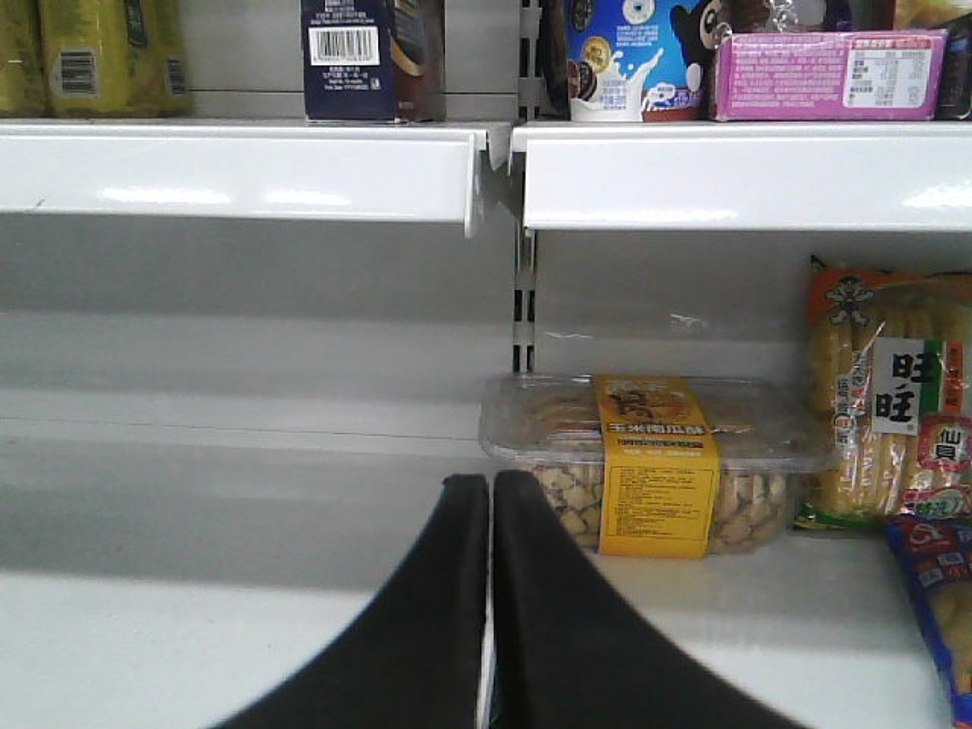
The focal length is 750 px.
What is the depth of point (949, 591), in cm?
45.3
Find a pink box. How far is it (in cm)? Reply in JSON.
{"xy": [869, 75], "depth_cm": 30.8}
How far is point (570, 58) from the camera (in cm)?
37.8
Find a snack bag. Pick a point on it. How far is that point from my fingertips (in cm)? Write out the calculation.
Where the fingertips would meet: at (489, 531), depth: about 12.0 cm
Snack bag: at (889, 333), depth: about 55.6 cm
Forward = object depth - fingertip depth = 55.6 - 12.0 = 43.6 cm
Right of the fingertips: about 29.4 cm
Down from the fingertips: about -3.9 cm
Total distance = sqrt(forward^2 + right^2 + down^2) = sqrt(43.6^2 + 29.4^2 + (-3.9)^2) = 52.7 cm
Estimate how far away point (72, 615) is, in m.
0.480
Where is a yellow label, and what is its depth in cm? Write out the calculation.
Location: (659, 444)
Edges: (605, 468), (719, 464)
Apparent span = sqrt((719 - 605)^2 + (468 - 464)^2) = 114 px
Actual span: about 7.3 cm
Distance = focal length * actual span / apparent span = 750 * 7.3 / 114 = 48.0 cm
